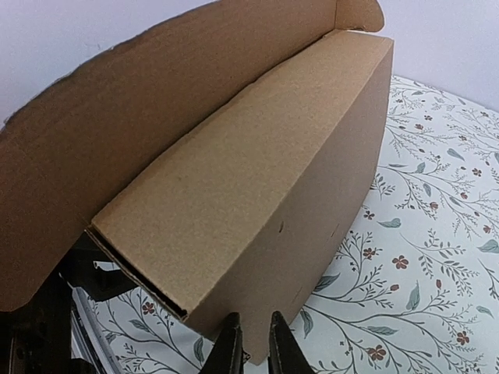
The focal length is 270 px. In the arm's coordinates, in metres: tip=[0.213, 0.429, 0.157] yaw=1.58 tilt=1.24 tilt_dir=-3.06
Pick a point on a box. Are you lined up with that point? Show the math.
Box: at (210, 147)
Going straight down, the gripper lands at: (253, 322)
Gap right in the image ≈ -0.008 m
Gap up in the image ≈ 0.061 m
Image right, in the arm's axes = (cos(yaw), sin(yaw)) = (cos(1.58), sin(1.58)) = (-0.009, 1.000)
Image up, in the arm's axes = (-sin(yaw), cos(yaw)) = (-1.000, -0.009)
Move = gap right × image right + gap up × image up = -0.008 × (-0.009, 1.000) + 0.061 × (-1.000, -0.009) = (-0.061, -0.009) m
Goal = tip + move = (0.213, 0.429) + (-0.061, -0.009) = (0.152, 0.420) m
Distance to move = √((-0.061)² + (-0.009)²) = 0.062 m
Lined up (within 0.02 m)? 0.062 ≥ 0.02, so no
